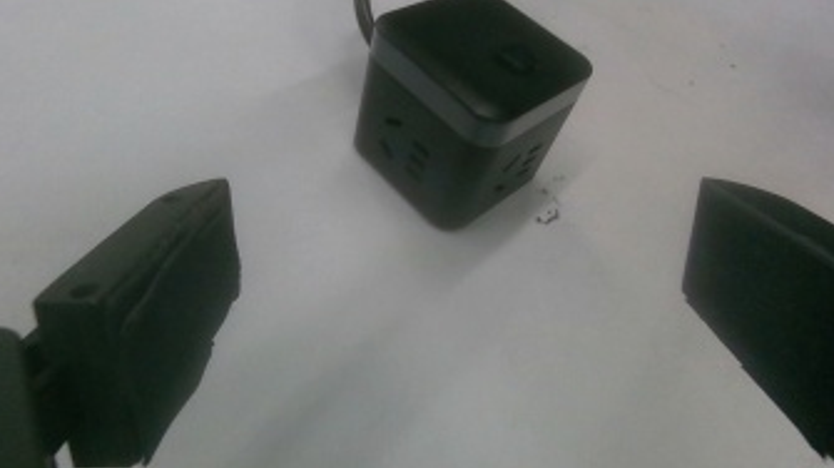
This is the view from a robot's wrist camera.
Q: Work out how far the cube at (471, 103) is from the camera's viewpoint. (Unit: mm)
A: 160
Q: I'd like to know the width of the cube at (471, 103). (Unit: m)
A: 0.079
